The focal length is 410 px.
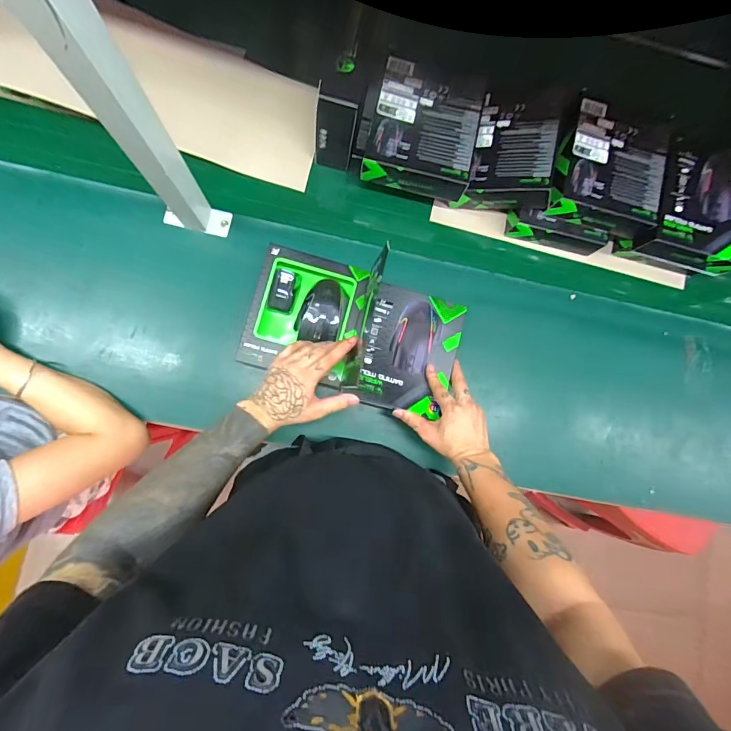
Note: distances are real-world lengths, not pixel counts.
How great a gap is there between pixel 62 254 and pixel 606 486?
0.948m

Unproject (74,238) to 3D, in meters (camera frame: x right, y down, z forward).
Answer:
(-0.438, -0.192, 0.613)

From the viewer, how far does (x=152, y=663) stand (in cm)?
19.3

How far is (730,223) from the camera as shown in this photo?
613 mm

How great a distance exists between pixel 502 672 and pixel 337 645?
3.63 inches

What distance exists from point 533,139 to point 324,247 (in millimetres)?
355

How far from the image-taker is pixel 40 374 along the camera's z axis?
0.558 metres

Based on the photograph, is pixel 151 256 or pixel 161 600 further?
pixel 151 256

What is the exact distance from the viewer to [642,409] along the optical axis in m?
0.687

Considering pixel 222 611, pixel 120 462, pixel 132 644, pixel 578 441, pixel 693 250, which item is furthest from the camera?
pixel 578 441

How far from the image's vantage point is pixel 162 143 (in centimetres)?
44.8

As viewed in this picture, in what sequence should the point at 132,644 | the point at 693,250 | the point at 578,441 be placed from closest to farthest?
the point at 132,644 → the point at 693,250 → the point at 578,441

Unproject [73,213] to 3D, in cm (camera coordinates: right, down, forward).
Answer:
(-44.1, -22.9, 61.5)

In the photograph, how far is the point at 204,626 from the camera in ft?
0.704

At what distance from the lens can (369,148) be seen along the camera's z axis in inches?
22.85

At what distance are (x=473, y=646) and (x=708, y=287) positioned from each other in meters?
0.971

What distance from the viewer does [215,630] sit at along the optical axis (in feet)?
0.697

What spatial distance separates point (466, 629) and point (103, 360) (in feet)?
1.986

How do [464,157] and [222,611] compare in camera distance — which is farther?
[464,157]

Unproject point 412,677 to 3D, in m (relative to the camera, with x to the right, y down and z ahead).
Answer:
(0.025, 0.168, 0.220)

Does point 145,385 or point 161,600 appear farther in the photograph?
point 145,385

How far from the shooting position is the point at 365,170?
609mm

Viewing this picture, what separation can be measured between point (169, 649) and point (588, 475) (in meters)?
0.715
